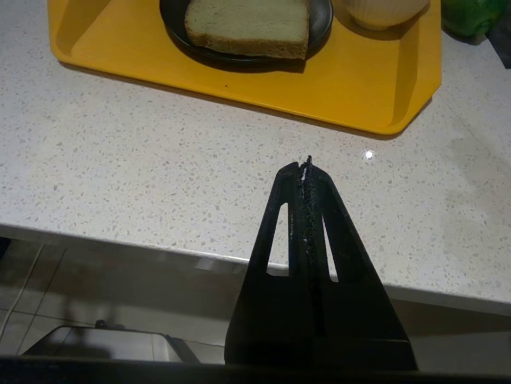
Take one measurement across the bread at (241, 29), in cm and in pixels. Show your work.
Actual span ≈ 12.1 cm
Endpoints: (186, 29), (308, 29)
Span in pixels = 308 - 186 = 122 px
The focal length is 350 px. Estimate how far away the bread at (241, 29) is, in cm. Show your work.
Depth = focal length × actual span / span in pixels = 350 × 12.1 / 122 = 34.7 cm
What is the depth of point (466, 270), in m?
0.28
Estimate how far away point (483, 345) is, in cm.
42.3
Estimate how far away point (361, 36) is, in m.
0.41
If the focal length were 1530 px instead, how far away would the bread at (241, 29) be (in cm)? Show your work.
Depth = focal length × actual span / span in pixels = 1530 × 12.1 / 122 = 151.7 cm
